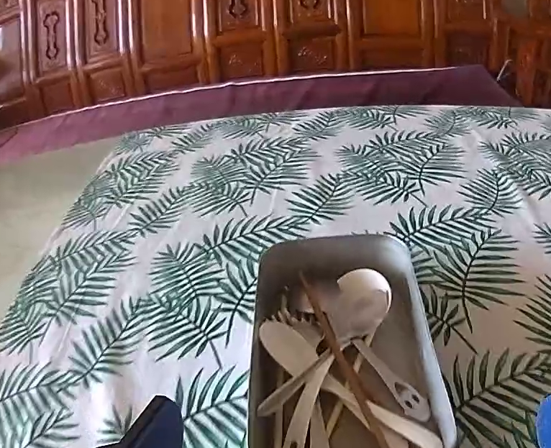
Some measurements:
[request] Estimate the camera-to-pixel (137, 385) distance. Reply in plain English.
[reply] From where the picture was taken, pixel (137, 385) is about 338 mm away.
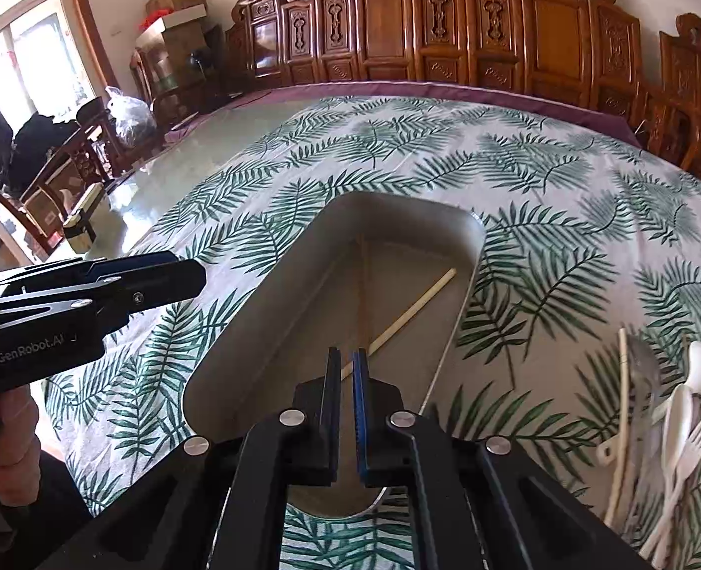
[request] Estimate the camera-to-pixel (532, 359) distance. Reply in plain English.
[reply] From where the picture was taken, pixel (532, 359) is about 177 mm away.
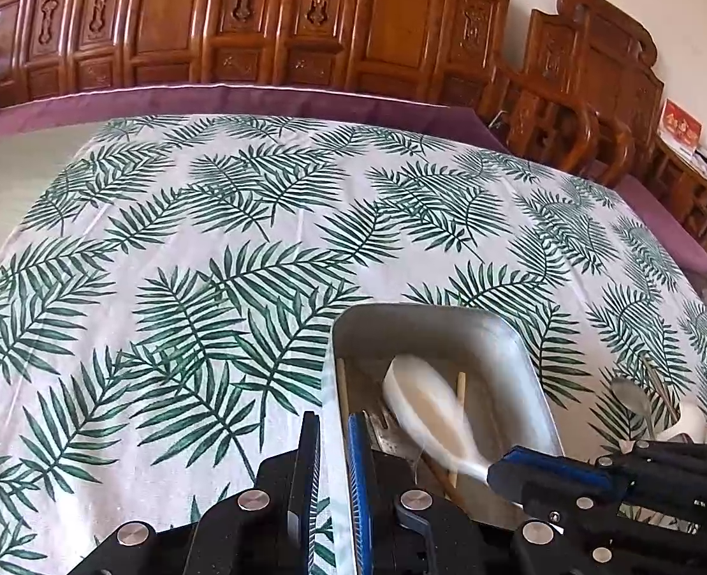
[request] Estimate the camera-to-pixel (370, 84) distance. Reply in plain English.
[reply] From where the picture was taken, pixel (370, 84) is about 1092 mm away.
